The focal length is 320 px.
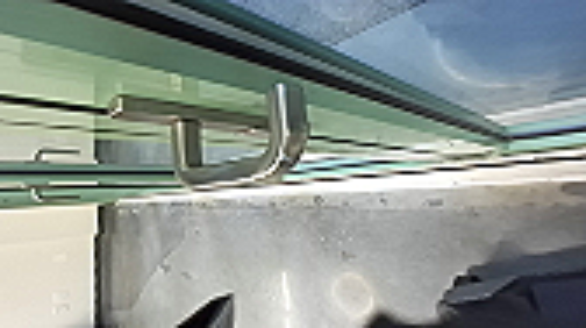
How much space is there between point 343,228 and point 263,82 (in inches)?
48.67

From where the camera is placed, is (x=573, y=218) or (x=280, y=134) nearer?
(x=280, y=134)

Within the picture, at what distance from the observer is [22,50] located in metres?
0.148

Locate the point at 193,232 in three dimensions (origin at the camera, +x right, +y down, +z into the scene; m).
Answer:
(-0.699, 0.487, 2.244)

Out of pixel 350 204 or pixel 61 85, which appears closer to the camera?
pixel 61 85

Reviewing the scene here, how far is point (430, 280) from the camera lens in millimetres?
1115

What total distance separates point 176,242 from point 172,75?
2.456 meters

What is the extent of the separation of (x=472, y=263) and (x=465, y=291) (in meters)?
0.201

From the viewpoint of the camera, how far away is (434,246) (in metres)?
1.119

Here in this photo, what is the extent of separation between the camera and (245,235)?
1.846 metres

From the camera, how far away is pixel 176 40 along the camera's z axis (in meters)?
0.181

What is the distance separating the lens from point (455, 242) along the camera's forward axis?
107.3 centimetres

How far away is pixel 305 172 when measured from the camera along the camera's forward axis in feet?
4.889

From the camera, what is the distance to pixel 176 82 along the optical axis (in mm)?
198

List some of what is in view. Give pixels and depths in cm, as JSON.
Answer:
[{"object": "bent metal handle", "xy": [284, 144], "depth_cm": 17.0}]

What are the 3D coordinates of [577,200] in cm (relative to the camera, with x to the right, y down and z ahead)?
(79.3, 10.3, 87.3)

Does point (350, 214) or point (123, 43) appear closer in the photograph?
point (123, 43)

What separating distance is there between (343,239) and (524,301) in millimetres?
714
